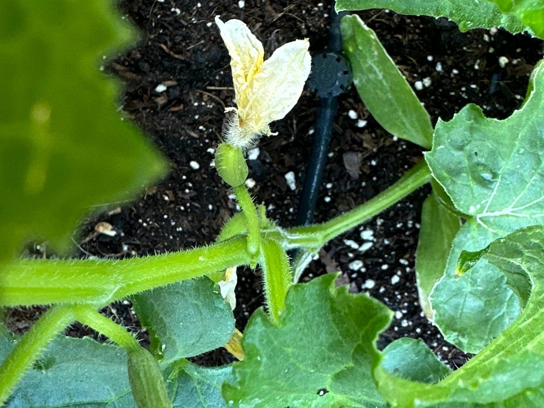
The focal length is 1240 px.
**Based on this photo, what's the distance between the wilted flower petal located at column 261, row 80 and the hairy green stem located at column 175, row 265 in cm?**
7.4 cm

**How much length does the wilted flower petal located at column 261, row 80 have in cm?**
3.6 cm

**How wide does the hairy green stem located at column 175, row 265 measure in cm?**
0.8 cm

